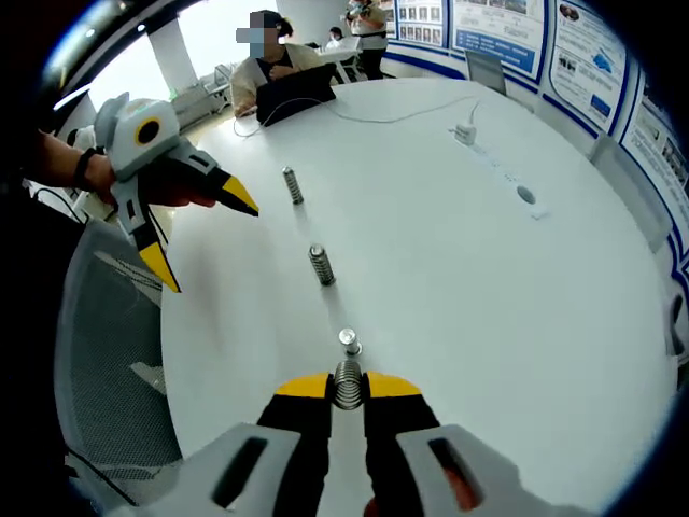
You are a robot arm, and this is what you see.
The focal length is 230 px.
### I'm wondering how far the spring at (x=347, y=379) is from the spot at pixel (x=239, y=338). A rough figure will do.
The actual distance between the spot at pixel (x=239, y=338) and the spring at (x=347, y=379) is close to 16 cm.

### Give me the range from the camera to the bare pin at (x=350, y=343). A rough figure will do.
The camera depth at the bare pin at (x=350, y=343) is 15 cm.

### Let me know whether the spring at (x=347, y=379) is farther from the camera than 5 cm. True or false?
true

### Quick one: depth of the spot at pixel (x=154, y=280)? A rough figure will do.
The camera's distance to the spot at pixel (x=154, y=280) comes out to 28 cm.

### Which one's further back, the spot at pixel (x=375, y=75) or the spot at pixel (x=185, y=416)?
Of the spot at pixel (x=375, y=75) and the spot at pixel (x=185, y=416), the camera is farther from the spot at pixel (x=375, y=75).

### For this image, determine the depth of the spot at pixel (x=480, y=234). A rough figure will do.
The spot at pixel (x=480, y=234) lies at roughly 25 cm from the camera.

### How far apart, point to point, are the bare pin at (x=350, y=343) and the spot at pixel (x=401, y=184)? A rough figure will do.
A string stretched from the bare pin at (x=350, y=343) to the spot at pixel (x=401, y=184) would measure 24 cm.

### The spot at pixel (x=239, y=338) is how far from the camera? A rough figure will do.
The spot at pixel (x=239, y=338) has a depth from the camera of 21 cm.

